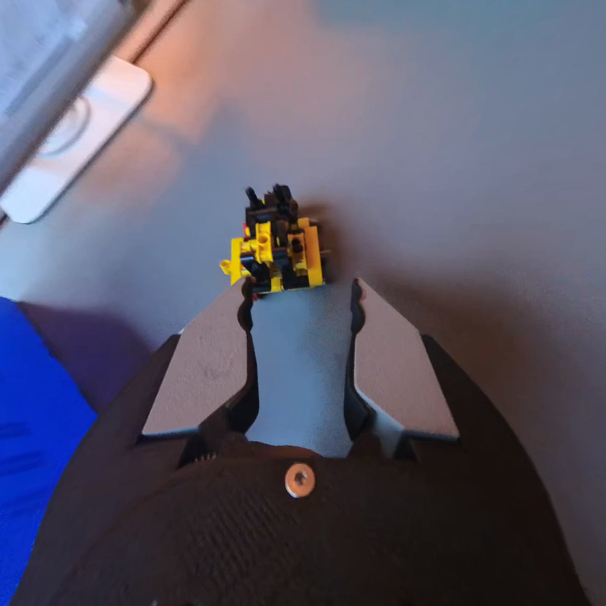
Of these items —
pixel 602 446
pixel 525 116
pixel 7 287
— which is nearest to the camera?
pixel 602 446

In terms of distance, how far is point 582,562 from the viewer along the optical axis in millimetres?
117

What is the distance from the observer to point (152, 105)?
0.937 feet

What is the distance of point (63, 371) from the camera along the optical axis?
212mm

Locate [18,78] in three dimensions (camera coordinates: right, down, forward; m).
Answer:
(-0.219, -0.173, 0.196)

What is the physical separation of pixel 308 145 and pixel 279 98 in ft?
0.224

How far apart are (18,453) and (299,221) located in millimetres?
204

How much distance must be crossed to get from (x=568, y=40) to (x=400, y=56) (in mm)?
115

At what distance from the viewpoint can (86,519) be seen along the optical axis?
1.88 inches

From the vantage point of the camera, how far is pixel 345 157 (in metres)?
0.205

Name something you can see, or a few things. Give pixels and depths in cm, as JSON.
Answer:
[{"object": "blue bin", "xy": [29, 410], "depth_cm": 15.9}, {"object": "grey table", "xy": [459, 164], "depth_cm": 18.0}]

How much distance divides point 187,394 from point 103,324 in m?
0.207

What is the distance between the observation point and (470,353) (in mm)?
149

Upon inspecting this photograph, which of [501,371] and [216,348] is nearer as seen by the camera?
[216,348]

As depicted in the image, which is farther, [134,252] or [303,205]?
[134,252]

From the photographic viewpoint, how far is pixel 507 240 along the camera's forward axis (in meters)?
0.159

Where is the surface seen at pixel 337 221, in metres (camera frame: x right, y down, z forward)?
(0.026, -0.061, 0.192)

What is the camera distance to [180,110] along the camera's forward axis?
271mm
